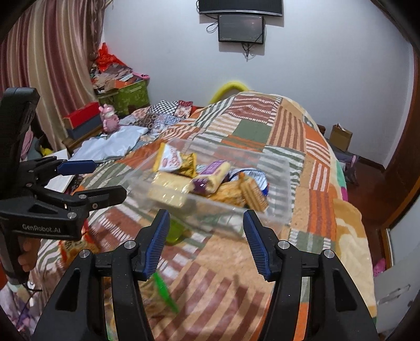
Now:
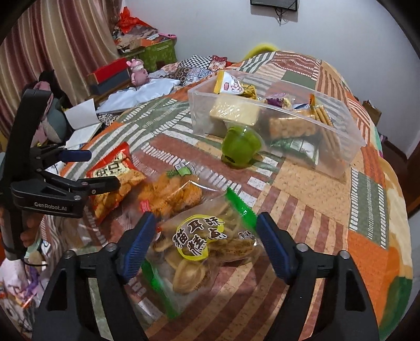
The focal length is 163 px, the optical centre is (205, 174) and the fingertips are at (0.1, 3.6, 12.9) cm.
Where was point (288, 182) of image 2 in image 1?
[211, 257]
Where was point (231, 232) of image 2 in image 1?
[148, 299]
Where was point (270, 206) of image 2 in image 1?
[189, 279]
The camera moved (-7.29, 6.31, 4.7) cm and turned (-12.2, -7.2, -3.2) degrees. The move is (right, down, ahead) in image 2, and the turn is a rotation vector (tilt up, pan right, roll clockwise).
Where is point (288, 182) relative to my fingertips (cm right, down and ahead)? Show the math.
In image 1: (211, 257)
Lens distortion: too large to triangulate
Depth by eye ≈ 18.4 cm
Right of the camera ≈ 10.4 cm
Down from the camera ≈ 1.0 cm
Offset = (right, down, depth) − fingertips = (10.4, 1.0, 18.4) − (0.1, 3.6, 12.9) = (10.3, -2.6, 5.5) cm
Between the fingers? no
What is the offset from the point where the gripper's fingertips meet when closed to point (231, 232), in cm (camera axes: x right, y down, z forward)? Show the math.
In image 1: (148, 299)
Lens distortion: too large to triangulate
Depth by eye ≈ 11.6 cm
Right of the camera ≈ 2.0 cm
Down from the camera ≈ 4.4 cm
Offset = (right, down, depth) − fingertips = (2.0, 4.4, 11.6) − (0.1, 3.6, 12.9) = (1.9, 0.8, -1.3) cm
Between the fingers? yes
